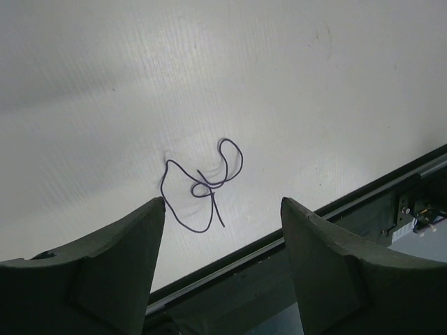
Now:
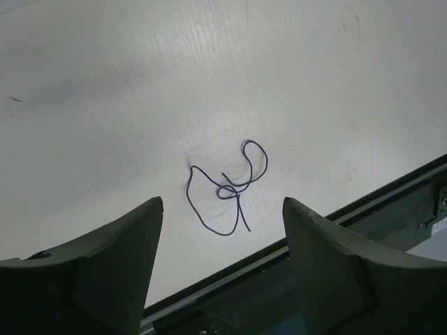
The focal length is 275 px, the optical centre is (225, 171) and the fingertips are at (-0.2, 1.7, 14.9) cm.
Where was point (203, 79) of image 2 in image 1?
[183, 74]
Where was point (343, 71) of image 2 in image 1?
[316, 79]
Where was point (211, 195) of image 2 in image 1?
[186, 192]
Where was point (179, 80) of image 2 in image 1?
[159, 72]
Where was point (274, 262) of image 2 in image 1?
[246, 265]
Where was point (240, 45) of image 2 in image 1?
[221, 43]
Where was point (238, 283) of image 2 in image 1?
[209, 287]
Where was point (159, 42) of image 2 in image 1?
[141, 32]
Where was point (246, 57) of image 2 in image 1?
[226, 56]
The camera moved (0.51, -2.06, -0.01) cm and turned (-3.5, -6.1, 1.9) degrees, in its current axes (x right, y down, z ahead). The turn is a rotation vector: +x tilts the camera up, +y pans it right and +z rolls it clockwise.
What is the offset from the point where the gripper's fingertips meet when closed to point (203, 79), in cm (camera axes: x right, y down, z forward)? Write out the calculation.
In image 1: (183, 74)
Lens distortion: small
Without the rotation = (183, 74) rotated by (3.5, 6.1, -1.9) degrees = (208, 57)
Parallax in y = 57 - 79 = -22 px
Pixels from centre = 57 - 171 = -114 px
Depth = (focal length · move down - pixels from centre · move ahead) / parallax = (275 · (-2.06) - (-114) · (-0.01)) / (-22) = (-566.5 - 1.14) / (-22) = -567.64 / (-22) = 25.8 cm
Right of the camera = (x - centre x) · depth / focal length = (203 - 225) · 25.8 / 275 = -2.1 cm
Down from the camera = (y - centre y) · depth / focal length = (79 - 171) · 25.8 / 275 = -8.6 cm
From the fingertips = (right, down, depth) - fingertips = (-2.1, -8.6, 25.8) - (-0.2, 1.7, 14.9) = (-1.9, -10.3, 10.9) cm
If I closed now, would that point be between the fingertips? no
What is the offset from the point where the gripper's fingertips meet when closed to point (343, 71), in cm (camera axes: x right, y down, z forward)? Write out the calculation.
In image 1: (316, 79)
Lens distortion: small
Without the rotation = (316, 79) rotated by (3.5, 6.1, -1.9) degrees = (349, 52)
Parallax in y = 52 - 71 = -19 px
Pixels from centre = 52 - 171 = -119 px
Depth = (focal length · move down - pixels from centre · move ahead) / parallax = (275 · (-2.06) - (-119) · (-0.01)) / (-19) = (-566.5 - 1.19) / (-19) = -567.69 / (-19) = 29.9 cm
Right of the camera ≈ 13.0 cm
Down from the camera ≈ -11.0 cm
From the fingertips = (right, down, depth) - fingertips = (13.0, -11.0, 29.9) - (-0.2, 1.7, 14.9) = (13.2, -12.7, 15.0) cm
If I closed now, would that point be between the fingertips? no
